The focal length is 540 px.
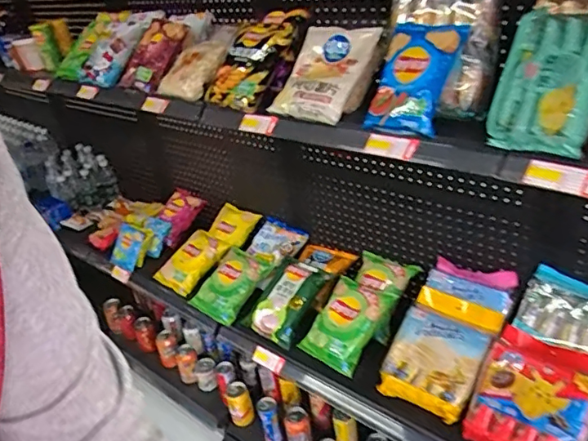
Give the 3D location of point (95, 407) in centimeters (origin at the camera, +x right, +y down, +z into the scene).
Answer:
(-13.0, 12.3, 35.2)

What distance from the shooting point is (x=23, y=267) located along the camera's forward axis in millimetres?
306

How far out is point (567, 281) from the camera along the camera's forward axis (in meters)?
1.06

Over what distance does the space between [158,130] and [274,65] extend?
2.450 feet

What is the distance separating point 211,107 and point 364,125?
0.40 meters

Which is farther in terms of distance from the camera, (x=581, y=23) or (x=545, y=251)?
(x=545, y=251)

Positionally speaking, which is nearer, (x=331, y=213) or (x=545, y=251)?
(x=545, y=251)

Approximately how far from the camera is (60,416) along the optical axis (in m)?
0.34

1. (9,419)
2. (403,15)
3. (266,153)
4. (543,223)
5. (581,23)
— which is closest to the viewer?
(9,419)

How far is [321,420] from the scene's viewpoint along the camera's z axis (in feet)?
4.56

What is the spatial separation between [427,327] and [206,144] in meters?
0.89

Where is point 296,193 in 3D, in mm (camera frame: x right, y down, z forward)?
(6, -76, 1487)

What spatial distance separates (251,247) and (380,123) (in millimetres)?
722

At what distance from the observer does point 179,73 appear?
1276mm

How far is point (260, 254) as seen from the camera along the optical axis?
1.50 m

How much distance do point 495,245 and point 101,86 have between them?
106.9 cm

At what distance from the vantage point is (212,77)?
121.8cm

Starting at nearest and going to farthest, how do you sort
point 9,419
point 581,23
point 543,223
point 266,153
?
point 9,419
point 581,23
point 543,223
point 266,153

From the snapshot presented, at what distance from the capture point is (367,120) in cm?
92.9

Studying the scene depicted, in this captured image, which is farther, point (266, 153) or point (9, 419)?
point (266, 153)

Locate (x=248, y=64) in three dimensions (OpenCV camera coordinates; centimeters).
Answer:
(-9.4, -32.5, 111.3)

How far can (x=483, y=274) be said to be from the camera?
1.17 metres

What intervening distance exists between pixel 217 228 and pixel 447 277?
74.5 cm
